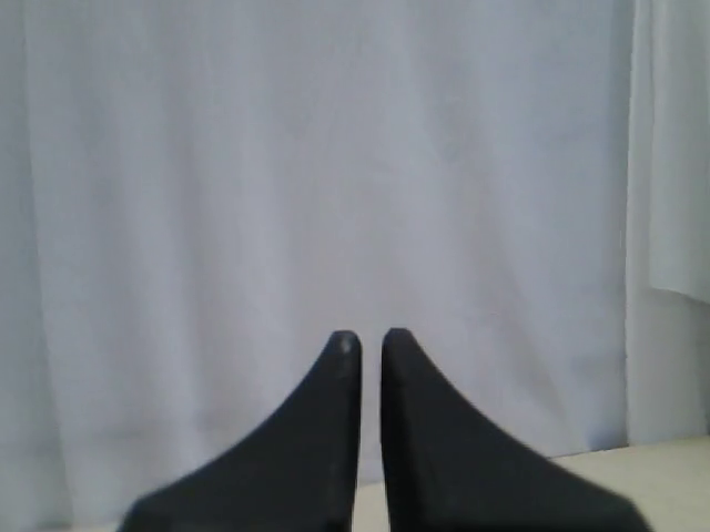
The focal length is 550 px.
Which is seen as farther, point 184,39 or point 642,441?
point 642,441

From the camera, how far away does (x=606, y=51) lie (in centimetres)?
64.9

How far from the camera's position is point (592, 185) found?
67.0 cm

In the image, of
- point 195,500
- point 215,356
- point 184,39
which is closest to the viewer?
point 195,500

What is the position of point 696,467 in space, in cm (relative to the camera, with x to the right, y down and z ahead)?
(39.4, 25.6, 63.4)

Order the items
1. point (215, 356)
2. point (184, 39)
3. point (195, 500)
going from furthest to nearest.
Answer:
point (215, 356)
point (184, 39)
point (195, 500)

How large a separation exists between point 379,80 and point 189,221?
0.936 feet

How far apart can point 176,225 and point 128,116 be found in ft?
0.46

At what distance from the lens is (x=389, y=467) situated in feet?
0.33

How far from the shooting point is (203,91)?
64.6 cm

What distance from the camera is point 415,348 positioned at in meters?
0.10

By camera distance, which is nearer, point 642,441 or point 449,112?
point 449,112

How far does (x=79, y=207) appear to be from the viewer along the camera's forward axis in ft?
2.20

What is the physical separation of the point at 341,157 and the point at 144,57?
25.4cm

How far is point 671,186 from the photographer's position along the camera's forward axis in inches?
25.12

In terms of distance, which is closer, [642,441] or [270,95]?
[270,95]

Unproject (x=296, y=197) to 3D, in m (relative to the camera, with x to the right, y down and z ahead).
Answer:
(-0.070, -0.058, 0.664)

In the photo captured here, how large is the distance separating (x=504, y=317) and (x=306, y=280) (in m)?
0.25

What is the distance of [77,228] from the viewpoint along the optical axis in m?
0.67

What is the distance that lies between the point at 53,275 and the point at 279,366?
11.80 inches

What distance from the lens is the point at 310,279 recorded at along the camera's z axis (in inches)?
26.72

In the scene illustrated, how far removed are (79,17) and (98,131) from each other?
0.13 metres

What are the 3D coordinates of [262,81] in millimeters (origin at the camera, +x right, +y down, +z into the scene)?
(-108, -192, 644)
